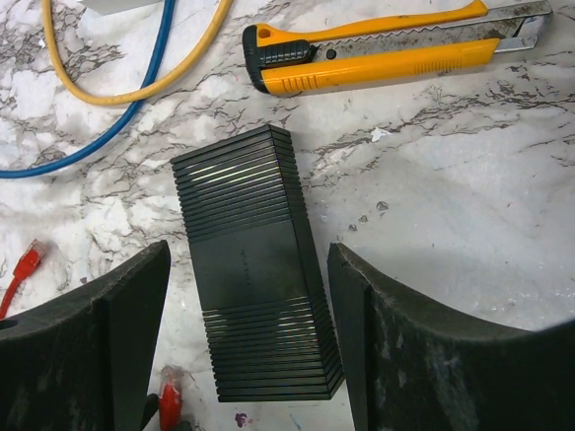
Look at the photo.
<question>If this image were rotated 180 degrees, which side of the red plug seen at column 30, row 259 would the gripper be on, right or left? Return JSON.</question>
<answer>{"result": "left"}</answer>
<question>If the red plug seen at column 30, row 259 slid a bit rightward in the camera's view, would the room between it and the gripper become smaller or larger? Return JSON.</question>
<answer>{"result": "smaller"}</answer>
<question>A helper must lay a rope straight from the camera to one object. Which requires the longest rope, the yellow-and-black tool handle seen at column 280, row 56 or the red plug seen at column 30, row 259? Return JSON.</question>
<answer>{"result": "the red plug"}</answer>
<question>Of the statements the yellow utility knife seen at column 392, row 46 is nearer or the red plug seen at column 30, row 259 is nearer, regarding closeness to the lens, which one is an error? Return JSON.</question>
<answer>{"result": "the red plug is nearer"}</answer>
<question>To drag the yellow utility knife seen at column 392, row 46 away from the yellow-and-black tool handle seen at column 280, row 56, should I pull it rightward in the picture? Return JSON.</question>
<answer>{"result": "yes"}</answer>
<question>If the image is turned a quarter turn clockwise, does the yellow utility knife seen at column 392, row 46 end up lower or higher than the yellow-and-black tool handle seen at column 280, row 56? Return JSON.</question>
<answer>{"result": "lower"}</answer>
